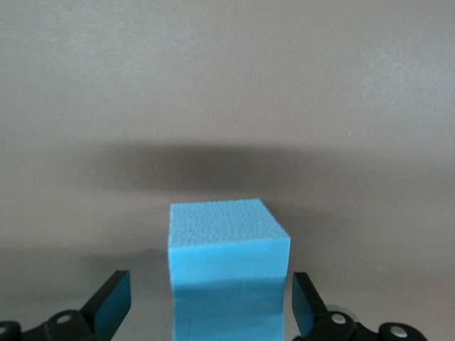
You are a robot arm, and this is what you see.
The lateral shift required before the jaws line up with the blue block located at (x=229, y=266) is 1.0 cm right.
